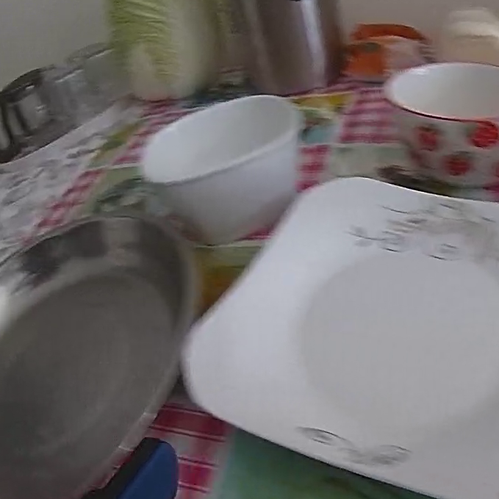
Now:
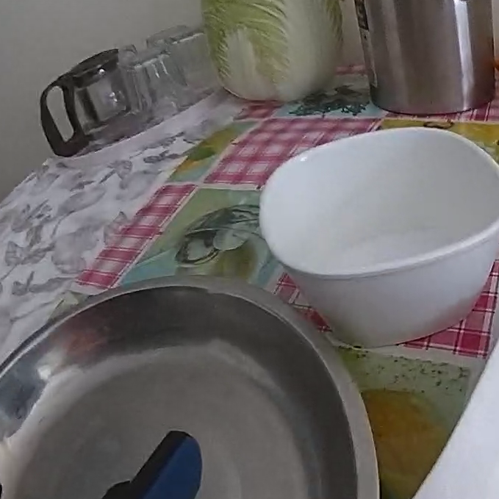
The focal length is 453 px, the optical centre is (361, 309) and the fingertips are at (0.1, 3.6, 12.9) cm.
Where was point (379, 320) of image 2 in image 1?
[218, 221]
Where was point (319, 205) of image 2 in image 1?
[186, 158]
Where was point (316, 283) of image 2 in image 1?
[169, 191]
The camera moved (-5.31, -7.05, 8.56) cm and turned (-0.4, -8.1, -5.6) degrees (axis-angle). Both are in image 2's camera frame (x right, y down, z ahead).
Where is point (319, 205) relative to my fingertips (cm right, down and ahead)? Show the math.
In image 1: (186, 158)
Lens distortion: too large to triangulate
Depth by eye ≈ 23.5 cm
Right of the camera = (x - centre x) · depth / focal length = (319 - 361) · 23.5 / 453 = -2.2 cm
Down from the camera = (y - centre y) · depth / focal length = (205 - 309) · 23.5 / 453 = -5.4 cm
Offset = (right, down, depth) - fingertips = (-2.2, -5.4, 23.5) - (0.1, 3.6, 12.9) = (-2.3, -9.0, 10.6) cm
Is that point where the fingertips would close? no
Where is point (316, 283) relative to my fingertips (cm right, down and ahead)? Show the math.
In image 1: (169, 191)
Lens distortion: too large to triangulate
Depth by eye ≈ 16.9 cm
Right of the camera = (x - centre x) · depth / focal length = (316 - 361) · 16.9 / 453 = -1.7 cm
Down from the camera = (y - centre y) · depth / focal length = (283 - 309) · 16.9 / 453 = -1.0 cm
Offset = (right, down, depth) - fingertips = (-1.7, -1.0, 16.9) - (0.1, 3.6, 12.9) = (-1.8, -4.6, 4.0) cm
Is that point where the fingertips would close? no
